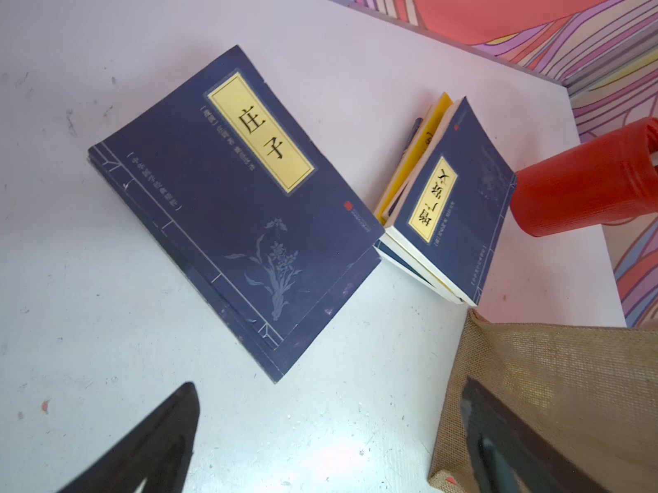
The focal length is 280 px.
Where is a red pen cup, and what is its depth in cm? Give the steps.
Position in the image: (598, 187)
Endpoints: (585, 143), (612, 224)
Span in the image = √((612 - 585)² + (224 - 143)²) = 85 px
Actual span ≈ 10.7 cm
Distance = focal length · actual span / span in the image = 280 · 10.7 / 85 = 35.2 cm
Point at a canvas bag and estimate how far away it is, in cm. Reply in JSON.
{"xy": [572, 383], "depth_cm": 24.5}
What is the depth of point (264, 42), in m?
0.312
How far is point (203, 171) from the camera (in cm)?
20.9
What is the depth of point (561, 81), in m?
0.611
